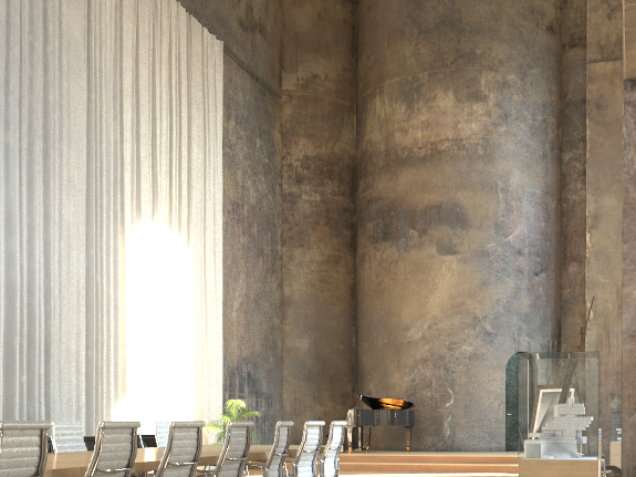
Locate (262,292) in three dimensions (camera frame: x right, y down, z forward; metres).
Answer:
(-1.27, 1.24, 22.51)

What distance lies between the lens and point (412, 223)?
75.2 feet

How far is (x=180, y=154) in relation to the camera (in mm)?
18504

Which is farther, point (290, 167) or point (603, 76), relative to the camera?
point (290, 167)

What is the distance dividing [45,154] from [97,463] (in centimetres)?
978

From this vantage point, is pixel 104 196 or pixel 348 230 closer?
pixel 104 196

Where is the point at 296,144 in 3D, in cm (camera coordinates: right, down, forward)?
(-51, -221, 2450)

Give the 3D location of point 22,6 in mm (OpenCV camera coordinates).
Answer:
(-3998, -3067, 14037)

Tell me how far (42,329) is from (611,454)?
820 cm

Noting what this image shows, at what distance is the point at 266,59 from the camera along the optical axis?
23.7 metres

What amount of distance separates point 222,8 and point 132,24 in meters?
4.61

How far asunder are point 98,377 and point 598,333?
7717 mm

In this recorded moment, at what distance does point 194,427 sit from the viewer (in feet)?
20.7

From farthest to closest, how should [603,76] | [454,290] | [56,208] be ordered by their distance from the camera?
[454,290] → [603,76] → [56,208]

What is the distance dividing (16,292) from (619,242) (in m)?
8.86

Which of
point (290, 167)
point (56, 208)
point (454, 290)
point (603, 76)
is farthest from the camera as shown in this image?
point (290, 167)

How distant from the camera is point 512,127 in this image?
23018mm

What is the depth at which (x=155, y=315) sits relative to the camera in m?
17.0

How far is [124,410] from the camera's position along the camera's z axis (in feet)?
51.2

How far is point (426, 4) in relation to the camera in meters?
23.7

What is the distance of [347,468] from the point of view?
19.7 meters

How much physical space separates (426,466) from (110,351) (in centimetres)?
728

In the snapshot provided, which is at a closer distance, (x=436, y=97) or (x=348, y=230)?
(x=436, y=97)
